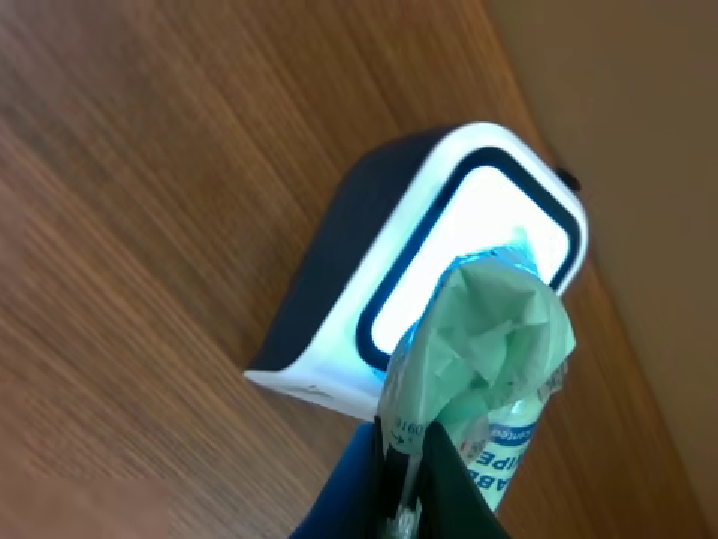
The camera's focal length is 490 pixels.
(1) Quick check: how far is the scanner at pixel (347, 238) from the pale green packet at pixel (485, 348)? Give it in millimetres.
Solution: 98
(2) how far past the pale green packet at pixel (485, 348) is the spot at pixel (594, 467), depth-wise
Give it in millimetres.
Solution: 266
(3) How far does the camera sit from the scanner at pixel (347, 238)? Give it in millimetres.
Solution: 180
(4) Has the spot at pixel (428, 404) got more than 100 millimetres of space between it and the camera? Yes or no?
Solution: no
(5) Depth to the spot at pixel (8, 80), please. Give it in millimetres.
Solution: 164
